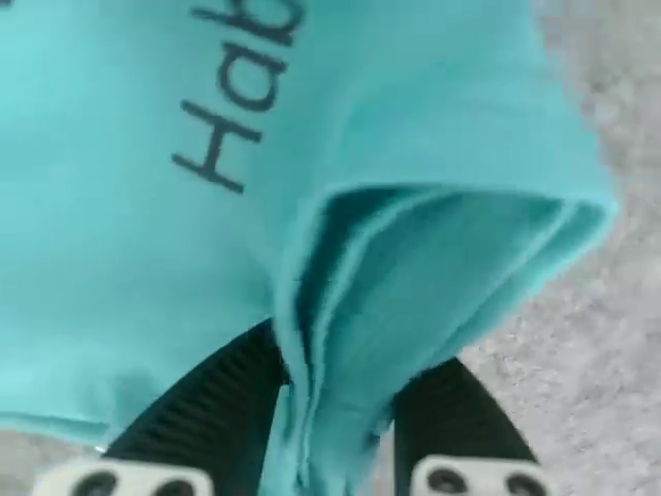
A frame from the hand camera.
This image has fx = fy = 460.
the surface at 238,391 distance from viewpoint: 99 millimeters
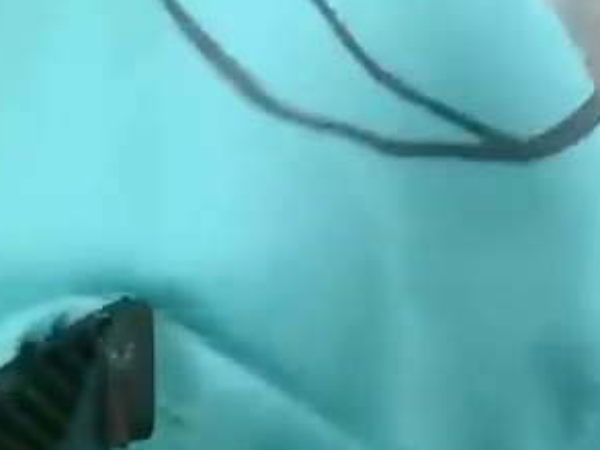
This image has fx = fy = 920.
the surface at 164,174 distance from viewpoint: 135 millimeters
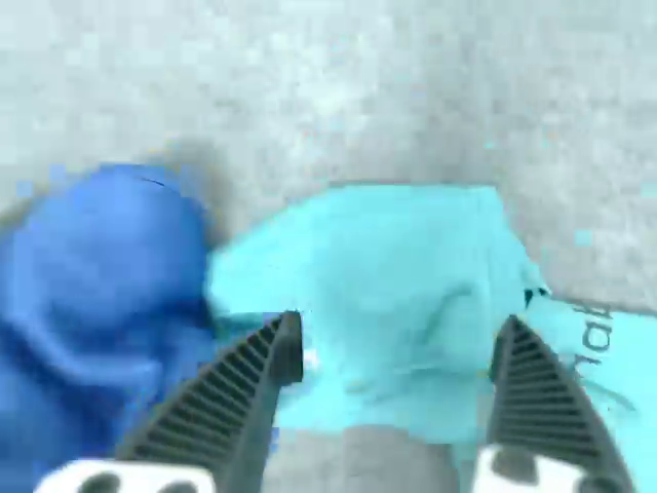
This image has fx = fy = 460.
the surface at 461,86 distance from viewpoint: 230 millimeters
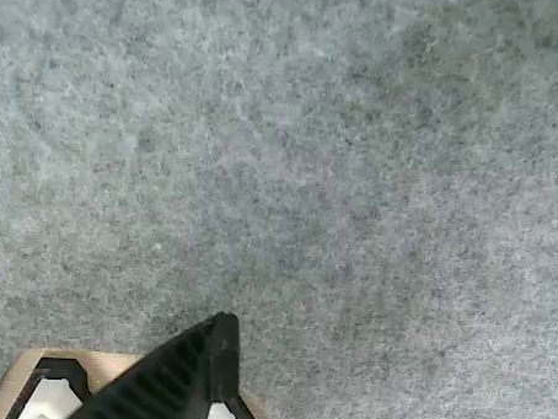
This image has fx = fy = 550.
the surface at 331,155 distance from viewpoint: 181 millimeters
